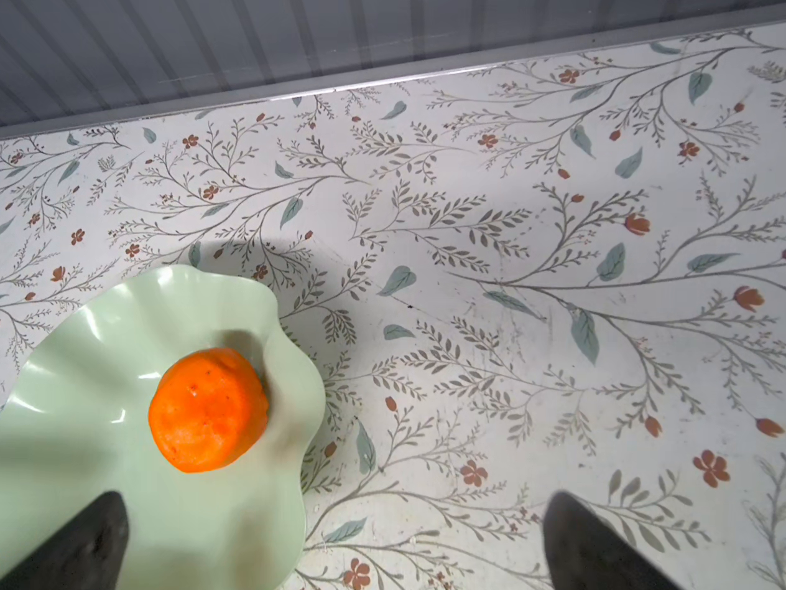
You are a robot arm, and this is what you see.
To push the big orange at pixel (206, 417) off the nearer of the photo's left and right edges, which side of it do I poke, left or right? right
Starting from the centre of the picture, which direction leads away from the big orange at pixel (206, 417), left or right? right
